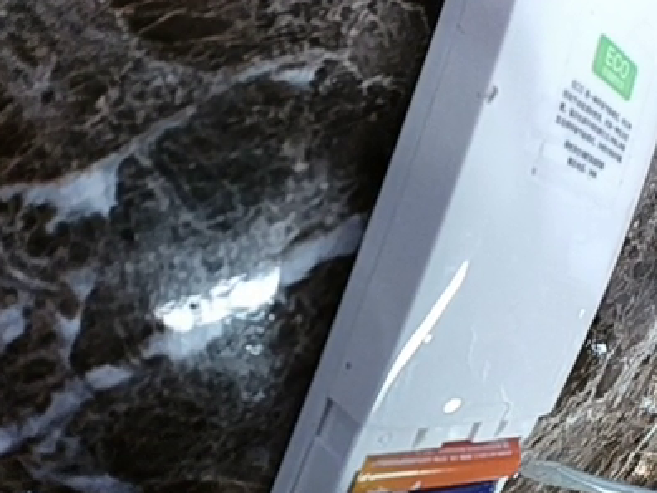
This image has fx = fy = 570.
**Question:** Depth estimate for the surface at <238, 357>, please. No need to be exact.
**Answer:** about 8 cm

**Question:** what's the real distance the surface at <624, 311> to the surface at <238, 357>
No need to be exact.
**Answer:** about 12 cm

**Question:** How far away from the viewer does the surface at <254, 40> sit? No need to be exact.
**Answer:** about 7 cm

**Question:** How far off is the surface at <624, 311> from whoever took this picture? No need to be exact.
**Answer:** about 15 cm

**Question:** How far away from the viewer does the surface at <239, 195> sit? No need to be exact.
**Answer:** about 8 cm

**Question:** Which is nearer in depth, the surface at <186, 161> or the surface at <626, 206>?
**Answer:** the surface at <186, 161>

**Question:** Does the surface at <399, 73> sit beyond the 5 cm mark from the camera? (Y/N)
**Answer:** Y

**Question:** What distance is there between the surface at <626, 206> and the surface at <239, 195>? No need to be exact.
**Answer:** about 7 cm

